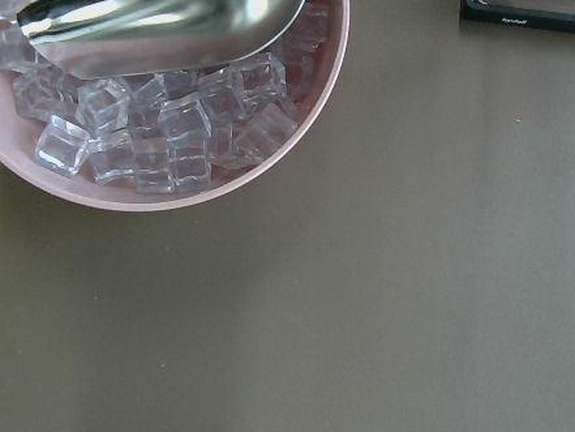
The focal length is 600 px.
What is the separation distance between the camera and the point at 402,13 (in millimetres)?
392

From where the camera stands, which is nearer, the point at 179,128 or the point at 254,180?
the point at 179,128

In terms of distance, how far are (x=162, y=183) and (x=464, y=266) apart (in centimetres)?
19.0

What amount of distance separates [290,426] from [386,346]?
75 millimetres

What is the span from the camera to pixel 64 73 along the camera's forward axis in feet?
1.064

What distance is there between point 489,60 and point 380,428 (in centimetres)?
24.2

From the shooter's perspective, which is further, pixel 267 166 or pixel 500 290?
pixel 500 290

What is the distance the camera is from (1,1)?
31.9cm

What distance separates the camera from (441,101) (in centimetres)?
38.5

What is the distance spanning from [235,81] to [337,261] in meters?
0.127

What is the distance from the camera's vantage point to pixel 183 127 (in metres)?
0.329

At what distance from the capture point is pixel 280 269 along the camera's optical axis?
0.375m

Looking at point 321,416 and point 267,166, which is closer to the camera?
point 267,166

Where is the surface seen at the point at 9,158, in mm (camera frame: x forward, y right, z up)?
(289, -132, 27)

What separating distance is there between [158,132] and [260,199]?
81 millimetres

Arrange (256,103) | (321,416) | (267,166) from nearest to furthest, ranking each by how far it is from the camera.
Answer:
(267,166), (256,103), (321,416)

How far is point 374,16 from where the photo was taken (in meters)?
0.392

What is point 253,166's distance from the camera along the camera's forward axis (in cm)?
31.4

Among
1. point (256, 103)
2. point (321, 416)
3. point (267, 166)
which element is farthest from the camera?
point (321, 416)

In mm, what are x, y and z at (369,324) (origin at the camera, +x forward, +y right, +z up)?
(371, 50, -66)

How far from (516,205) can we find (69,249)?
0.281 metres

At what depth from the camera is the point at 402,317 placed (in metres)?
0.371

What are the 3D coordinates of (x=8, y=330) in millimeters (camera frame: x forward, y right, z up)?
(373, -169, -69)
